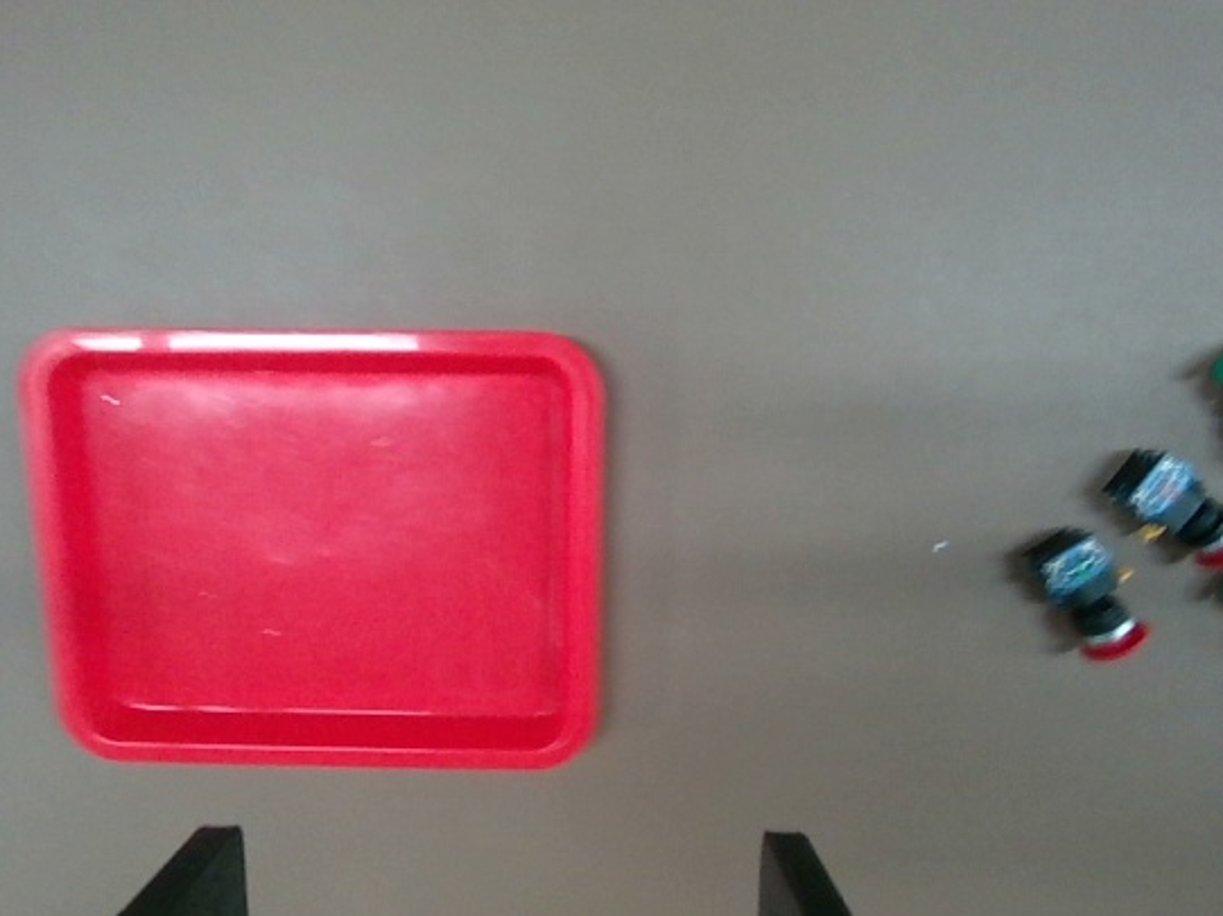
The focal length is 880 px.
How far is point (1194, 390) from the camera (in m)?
0.52
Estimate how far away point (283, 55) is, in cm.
48.7
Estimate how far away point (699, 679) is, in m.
0.56
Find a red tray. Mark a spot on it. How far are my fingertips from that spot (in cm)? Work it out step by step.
Where the fingertips would meet: at (503, 884), depth ≈ 16.4 cm
Red tray: at (322, 541), depth ≈ 54.6 cm
Forward = object depth - fingertip depth = 54.6 - 16.4 = 38.2 cm
Right of the fingertips ≈ -13.7 cm
Down from the fingertips ≈ -6.9 cm
Straight-line distance = √(forward² + right² + down²) = √(38.2² + (-13.7)² + (-6.9)²) = 41.2 cm
